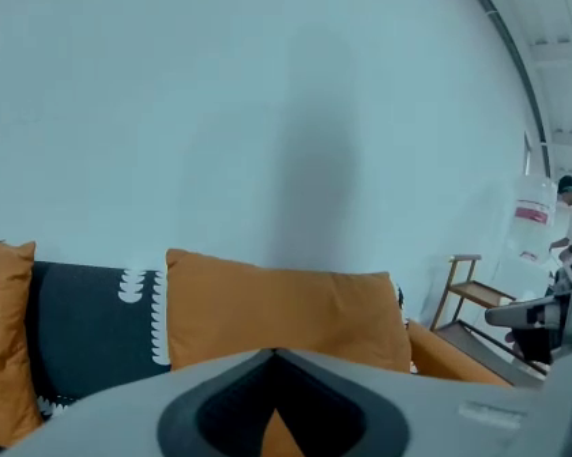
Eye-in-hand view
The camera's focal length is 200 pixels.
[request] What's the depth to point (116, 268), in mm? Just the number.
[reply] 325
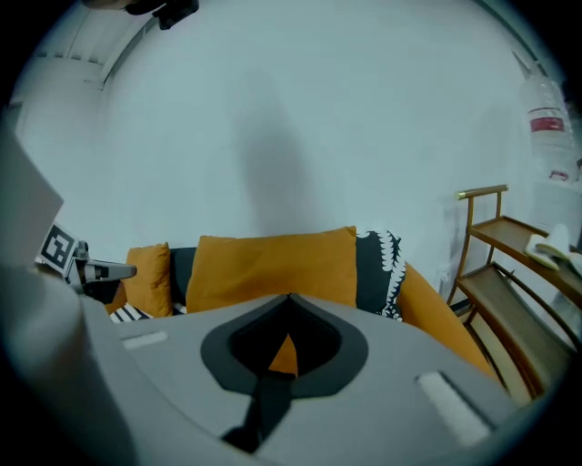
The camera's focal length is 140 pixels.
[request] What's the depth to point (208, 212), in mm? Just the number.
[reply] 516
